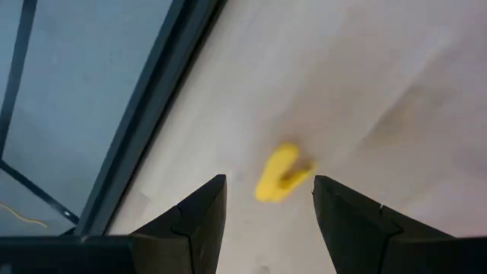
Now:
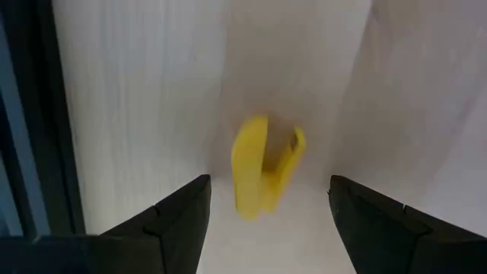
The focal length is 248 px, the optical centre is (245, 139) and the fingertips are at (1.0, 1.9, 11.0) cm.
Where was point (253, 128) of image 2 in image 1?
[282, 155]
